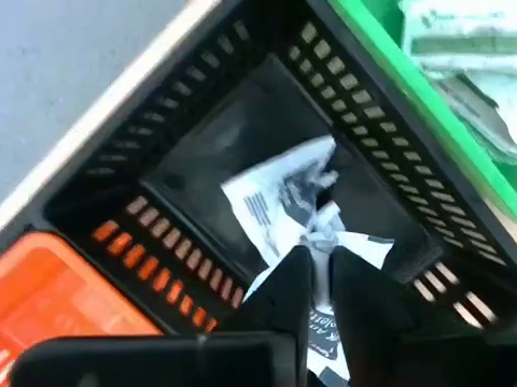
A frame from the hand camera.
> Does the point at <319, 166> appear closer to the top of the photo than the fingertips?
Yes
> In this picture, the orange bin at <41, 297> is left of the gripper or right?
Left
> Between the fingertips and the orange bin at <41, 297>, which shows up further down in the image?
The orange bin at <41, 297>
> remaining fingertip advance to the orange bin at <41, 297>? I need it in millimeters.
47 millimeters
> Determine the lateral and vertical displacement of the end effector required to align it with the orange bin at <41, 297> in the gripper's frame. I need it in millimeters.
Left by 132 millimeters / down by 50 millimeters
